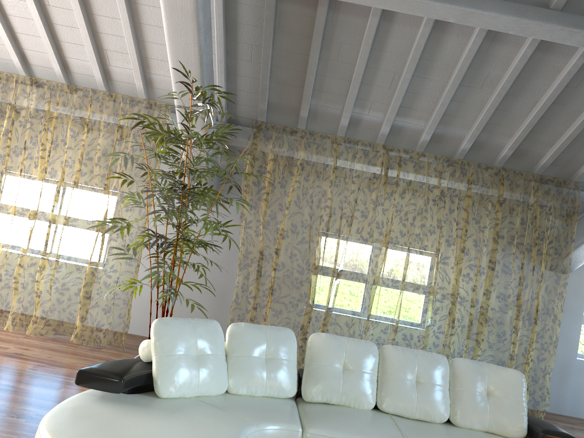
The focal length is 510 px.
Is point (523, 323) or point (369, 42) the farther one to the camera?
point (523, 323)

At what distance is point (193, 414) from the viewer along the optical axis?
8.42 ft

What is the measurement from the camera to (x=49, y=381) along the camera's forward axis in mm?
3779

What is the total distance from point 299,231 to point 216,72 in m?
6.63

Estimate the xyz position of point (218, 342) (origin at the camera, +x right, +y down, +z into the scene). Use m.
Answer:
(-0.44, 0.74, 3.02)

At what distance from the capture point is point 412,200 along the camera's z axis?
11.1 meters

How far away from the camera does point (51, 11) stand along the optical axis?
463cm

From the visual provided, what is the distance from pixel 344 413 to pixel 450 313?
37.2 feet

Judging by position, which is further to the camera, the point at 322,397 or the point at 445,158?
the point at 445,158

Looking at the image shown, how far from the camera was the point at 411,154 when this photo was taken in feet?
36.0

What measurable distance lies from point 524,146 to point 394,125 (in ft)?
4.41

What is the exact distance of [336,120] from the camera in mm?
5272

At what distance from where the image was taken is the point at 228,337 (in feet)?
10.4

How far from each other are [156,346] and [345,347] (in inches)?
47.5

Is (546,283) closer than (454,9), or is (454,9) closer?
(454,9)

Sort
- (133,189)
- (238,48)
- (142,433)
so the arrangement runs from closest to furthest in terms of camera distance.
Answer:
1. (142,433)
2. (238,48)
3. (133,189)

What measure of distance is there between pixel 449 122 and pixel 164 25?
285 centimetres

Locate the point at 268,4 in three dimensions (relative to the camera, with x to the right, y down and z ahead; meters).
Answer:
(-0.19, -1.75, 4.13)

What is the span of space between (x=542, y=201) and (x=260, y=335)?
29.3ft

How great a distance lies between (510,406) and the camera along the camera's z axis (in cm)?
320

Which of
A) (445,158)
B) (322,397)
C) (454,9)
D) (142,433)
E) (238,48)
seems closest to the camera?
(142,433)

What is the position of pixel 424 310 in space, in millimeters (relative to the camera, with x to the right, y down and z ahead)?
(2529, 1753, 9687)

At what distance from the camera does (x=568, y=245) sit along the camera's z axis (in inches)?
401
